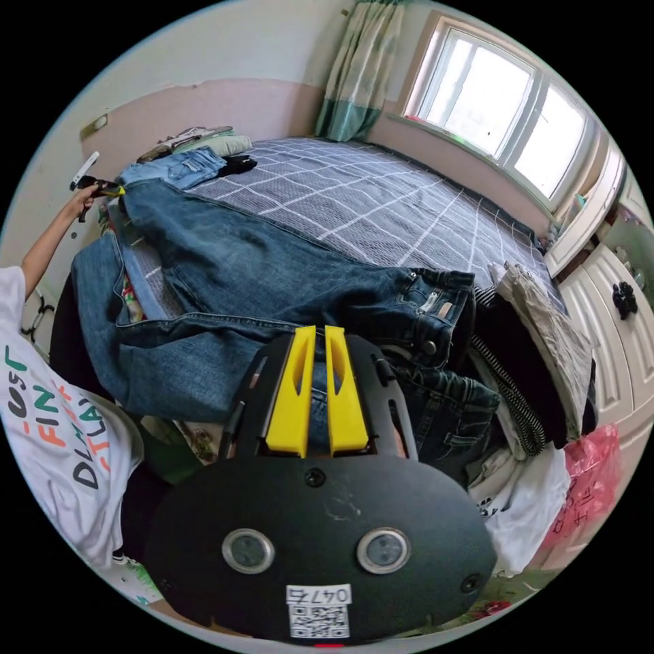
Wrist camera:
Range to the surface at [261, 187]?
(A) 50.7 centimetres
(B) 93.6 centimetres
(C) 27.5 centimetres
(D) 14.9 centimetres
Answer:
(A)
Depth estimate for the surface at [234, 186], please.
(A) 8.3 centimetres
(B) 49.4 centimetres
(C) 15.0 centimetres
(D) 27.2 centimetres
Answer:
(B)
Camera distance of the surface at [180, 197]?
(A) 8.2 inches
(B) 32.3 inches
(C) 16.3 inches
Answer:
(C)
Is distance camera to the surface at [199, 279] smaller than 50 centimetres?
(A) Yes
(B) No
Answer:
(A)
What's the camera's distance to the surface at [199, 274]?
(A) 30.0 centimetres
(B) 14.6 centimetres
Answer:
(A)
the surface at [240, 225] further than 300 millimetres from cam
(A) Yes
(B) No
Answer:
(A)
